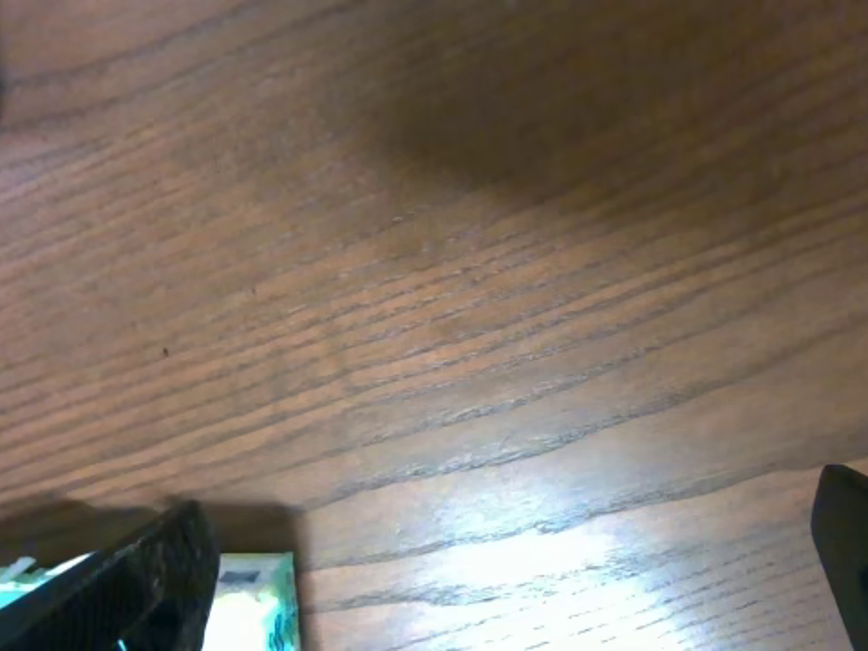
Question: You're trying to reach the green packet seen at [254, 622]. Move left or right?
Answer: Left

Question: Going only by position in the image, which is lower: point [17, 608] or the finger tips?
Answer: Point [17, 608]

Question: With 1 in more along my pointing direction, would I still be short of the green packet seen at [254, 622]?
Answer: Yes

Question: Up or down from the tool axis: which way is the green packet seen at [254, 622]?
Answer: Down

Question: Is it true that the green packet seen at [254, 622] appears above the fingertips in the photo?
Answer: No

